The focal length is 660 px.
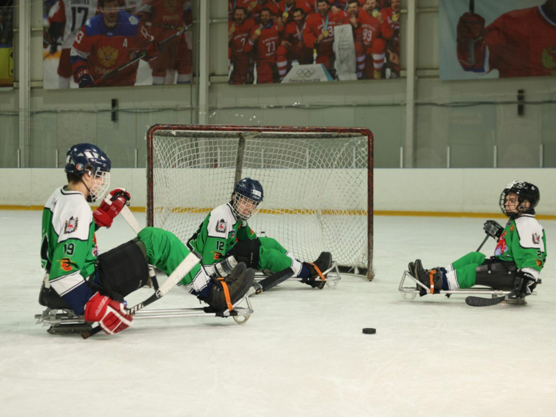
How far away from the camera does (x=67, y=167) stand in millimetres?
2604

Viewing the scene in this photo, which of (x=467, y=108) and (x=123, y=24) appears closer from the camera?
(x=467, y=108)

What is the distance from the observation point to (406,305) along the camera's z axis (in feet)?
11.8

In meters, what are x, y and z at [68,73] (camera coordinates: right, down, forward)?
(-4.29, -2.77, 13.52)

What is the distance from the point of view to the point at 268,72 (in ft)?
41.2

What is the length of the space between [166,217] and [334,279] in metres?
1.63

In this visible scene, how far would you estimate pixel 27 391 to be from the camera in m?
2.03

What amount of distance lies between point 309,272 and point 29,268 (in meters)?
2.13

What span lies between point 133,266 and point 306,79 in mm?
10079

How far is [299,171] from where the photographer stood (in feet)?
31.0

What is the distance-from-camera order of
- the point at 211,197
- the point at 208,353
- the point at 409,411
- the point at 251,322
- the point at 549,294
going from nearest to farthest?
the point at 409,411 < the point at 208,353 < the point at 251,322 < the point at 549,294 < the point at 211,197

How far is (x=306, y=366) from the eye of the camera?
235cm

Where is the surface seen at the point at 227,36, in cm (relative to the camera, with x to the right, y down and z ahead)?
(-99, -340, 1310)

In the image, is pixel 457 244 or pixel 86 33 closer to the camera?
pixel 457 244

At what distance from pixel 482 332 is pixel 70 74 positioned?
12216 mm

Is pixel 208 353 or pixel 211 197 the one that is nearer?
pixel 208 353

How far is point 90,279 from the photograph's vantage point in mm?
2656

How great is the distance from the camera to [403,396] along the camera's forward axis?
6.67ft

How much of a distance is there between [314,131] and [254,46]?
28.0 ft

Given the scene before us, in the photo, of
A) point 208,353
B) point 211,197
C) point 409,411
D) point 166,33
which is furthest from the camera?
point 166,33

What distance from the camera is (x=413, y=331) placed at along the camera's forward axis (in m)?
2.95

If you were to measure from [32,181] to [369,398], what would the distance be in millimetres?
10305

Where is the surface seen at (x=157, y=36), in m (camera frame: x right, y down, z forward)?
(-2.36, -3.36, 12.92)
